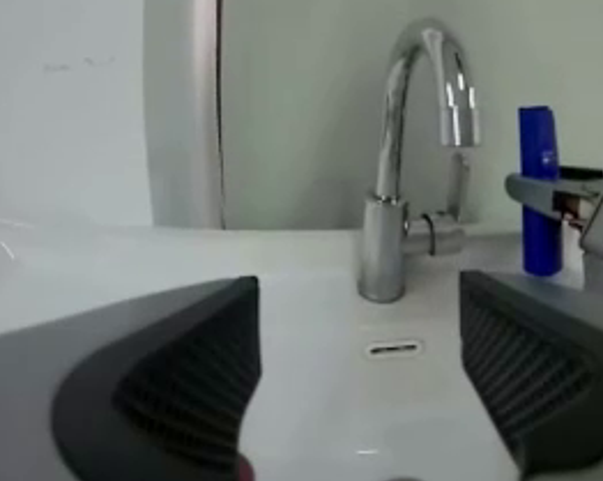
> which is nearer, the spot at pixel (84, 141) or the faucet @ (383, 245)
the faucet @ (383, 245)
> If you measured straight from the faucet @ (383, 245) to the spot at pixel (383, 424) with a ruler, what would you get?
roughly 151 millimeters
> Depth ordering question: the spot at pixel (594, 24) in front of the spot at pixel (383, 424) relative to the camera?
nope
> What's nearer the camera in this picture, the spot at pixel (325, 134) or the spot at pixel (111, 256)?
That would be the spot at pixel (111, 256).
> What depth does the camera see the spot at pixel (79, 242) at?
Approximately 405 millimeters.
